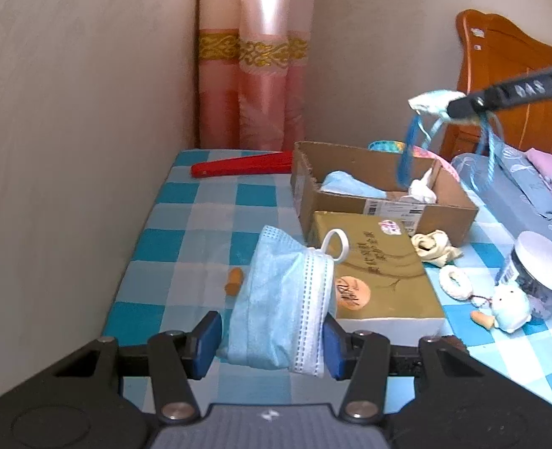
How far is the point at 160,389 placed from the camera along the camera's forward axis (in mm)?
63

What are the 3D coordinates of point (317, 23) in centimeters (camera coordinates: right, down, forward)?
(15.4, -73.0, 95.8)

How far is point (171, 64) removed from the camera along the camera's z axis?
1.370 ft

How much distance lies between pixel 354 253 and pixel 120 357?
8.08 inches

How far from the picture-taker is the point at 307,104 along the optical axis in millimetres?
1146

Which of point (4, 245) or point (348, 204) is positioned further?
point (348, 204)

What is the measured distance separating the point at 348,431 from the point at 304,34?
2.261 feet

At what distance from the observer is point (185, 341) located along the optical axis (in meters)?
0.098

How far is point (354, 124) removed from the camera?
3.938 ft

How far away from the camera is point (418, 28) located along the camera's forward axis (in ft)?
3.102

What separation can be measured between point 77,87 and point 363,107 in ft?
3.790

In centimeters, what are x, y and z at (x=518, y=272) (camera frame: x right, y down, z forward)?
(27.5, 4.9, 27.2)

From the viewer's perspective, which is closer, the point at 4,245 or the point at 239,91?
the point at 4,245

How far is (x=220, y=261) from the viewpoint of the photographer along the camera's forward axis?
0.319 metres

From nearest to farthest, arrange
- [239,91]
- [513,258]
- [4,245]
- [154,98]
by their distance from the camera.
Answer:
1. [4,245]
2. [513,258]
3. [154,98]
4. [239,91]

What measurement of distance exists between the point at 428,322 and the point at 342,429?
0.186 m

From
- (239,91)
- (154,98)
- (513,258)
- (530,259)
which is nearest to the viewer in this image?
(530,259)

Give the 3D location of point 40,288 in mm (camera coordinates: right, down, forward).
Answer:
(-146, 37, 150)

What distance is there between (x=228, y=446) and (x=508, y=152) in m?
1.309

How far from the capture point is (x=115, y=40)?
0.716 feet

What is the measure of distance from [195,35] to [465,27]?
1.019 m

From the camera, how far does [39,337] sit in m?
0.143

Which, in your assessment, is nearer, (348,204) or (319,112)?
(348,204)
